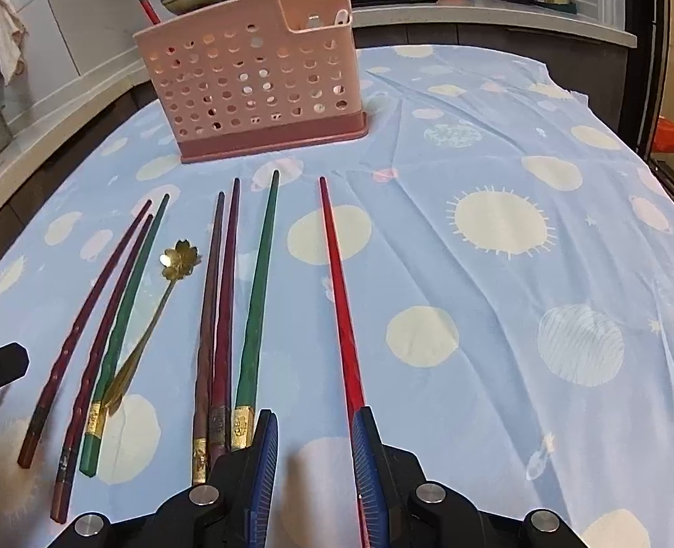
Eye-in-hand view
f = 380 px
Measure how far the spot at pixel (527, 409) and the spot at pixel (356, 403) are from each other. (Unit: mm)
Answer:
Estimated: 72 millimetres.
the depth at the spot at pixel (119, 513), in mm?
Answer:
Looks like 122 millimetres.
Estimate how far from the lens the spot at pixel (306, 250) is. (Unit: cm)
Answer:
Its depth is about 22.5 centimetres.
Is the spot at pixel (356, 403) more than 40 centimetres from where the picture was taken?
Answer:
nope
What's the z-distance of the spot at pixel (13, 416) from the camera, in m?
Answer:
0.165 metres from the camera.
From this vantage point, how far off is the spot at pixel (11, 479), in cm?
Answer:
It's about 13.3 centimetres away.
